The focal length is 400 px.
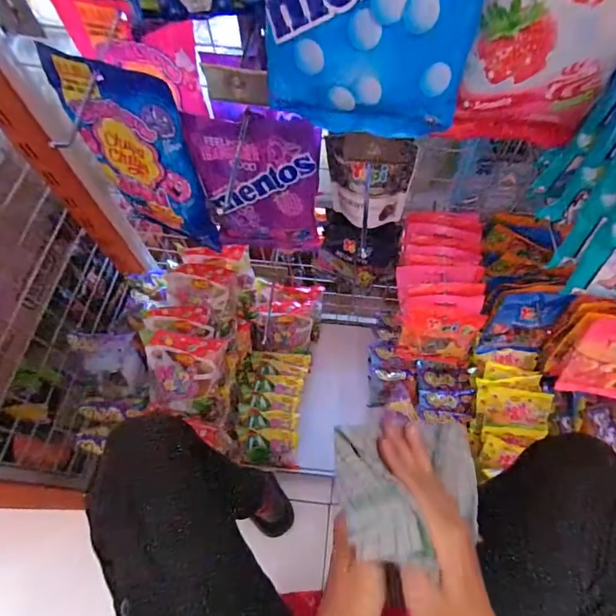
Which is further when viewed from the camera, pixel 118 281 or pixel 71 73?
pixel 118 281

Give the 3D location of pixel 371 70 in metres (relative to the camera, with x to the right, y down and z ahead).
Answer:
(0.043, -0.153, 0.273)

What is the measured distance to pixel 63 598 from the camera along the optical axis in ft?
3.356

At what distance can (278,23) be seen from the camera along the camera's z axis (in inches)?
10.51

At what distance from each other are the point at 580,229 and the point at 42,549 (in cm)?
131.1

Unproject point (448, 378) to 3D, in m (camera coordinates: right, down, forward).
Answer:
(0.303, 0.155, 0.834)

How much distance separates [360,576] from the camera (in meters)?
0.283

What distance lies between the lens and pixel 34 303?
713 mm

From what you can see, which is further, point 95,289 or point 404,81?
point 95,289

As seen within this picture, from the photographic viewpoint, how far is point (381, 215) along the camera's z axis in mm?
535

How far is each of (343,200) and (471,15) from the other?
1.000 feet

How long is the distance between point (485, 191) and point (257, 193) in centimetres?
33.2

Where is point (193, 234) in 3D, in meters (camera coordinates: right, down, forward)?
(-0.141, -0.088, 0.524)

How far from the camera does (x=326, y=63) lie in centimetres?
27.6

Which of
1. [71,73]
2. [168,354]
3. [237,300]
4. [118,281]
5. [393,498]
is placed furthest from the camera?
[118,281]

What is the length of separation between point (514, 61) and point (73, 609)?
1.433 meters

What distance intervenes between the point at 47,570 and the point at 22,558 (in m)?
0.078

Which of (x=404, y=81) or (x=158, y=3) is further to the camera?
(x=158, y=3)

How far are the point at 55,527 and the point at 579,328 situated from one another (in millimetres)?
1274

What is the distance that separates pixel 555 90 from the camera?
1.040 feet

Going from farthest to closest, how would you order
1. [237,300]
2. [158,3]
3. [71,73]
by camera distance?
[237,300], [71,73], [158,3]

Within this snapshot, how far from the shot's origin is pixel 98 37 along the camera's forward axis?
0.445m

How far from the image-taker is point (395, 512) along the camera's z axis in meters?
0.267
